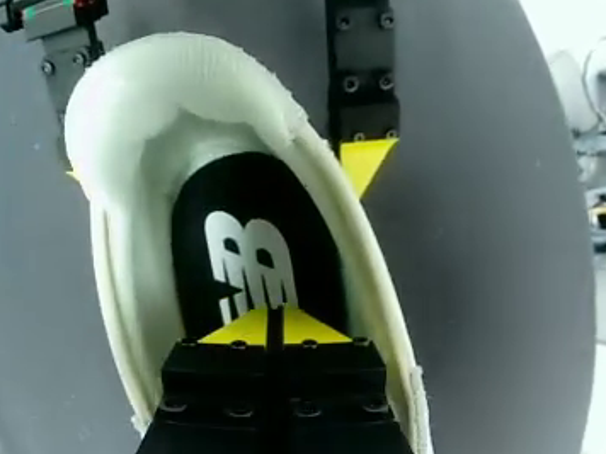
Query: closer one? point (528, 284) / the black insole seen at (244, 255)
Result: black insole seen at (244, 255)
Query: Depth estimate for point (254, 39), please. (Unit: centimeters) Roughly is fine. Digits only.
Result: 17
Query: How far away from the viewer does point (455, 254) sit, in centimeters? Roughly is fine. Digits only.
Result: 17
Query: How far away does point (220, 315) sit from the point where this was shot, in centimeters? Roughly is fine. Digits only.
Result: 13
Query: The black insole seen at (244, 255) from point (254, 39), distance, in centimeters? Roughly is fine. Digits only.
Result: 11
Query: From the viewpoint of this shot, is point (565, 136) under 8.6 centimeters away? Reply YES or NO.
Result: NO
